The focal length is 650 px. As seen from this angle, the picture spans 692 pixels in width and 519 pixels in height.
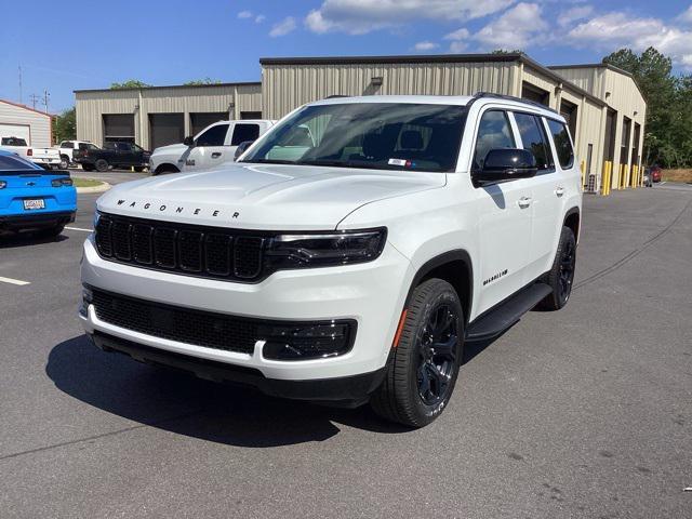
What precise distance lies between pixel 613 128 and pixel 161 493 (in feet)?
141

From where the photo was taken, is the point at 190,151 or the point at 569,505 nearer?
the point at 569,505

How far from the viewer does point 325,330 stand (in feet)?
9.89

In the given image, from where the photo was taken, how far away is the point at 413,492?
9.94 ft

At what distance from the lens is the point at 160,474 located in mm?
3139

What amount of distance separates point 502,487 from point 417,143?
89.7 inches

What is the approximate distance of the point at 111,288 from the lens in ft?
11.4

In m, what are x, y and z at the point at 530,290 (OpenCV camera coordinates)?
(1.59, 0.27, 5.61)

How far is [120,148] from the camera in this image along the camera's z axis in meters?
35.6

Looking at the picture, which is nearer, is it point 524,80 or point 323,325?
point 323,325

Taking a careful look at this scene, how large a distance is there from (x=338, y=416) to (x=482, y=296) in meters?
1.24

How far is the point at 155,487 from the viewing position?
302cm

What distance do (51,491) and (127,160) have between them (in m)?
35.0

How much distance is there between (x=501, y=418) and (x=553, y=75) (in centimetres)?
2232

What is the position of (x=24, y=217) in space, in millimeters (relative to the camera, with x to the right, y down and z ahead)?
(-4599, -595, 9281)

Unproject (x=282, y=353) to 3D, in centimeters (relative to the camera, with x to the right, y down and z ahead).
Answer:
(-29, 44, 303)

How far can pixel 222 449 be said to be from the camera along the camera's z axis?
11.2 ft

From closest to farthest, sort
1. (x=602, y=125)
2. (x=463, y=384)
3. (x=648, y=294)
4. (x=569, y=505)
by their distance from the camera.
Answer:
(x=569, y=505), (x=463, y=384), (x=648, y=294), (x=602, y=125)

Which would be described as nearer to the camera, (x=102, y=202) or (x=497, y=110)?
(x=102, y=202)

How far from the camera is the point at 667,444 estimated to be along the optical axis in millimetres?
3602

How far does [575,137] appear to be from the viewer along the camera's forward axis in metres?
30.1

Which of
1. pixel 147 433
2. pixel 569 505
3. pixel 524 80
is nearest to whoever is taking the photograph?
pixel 569 505

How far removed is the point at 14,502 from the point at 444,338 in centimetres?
236
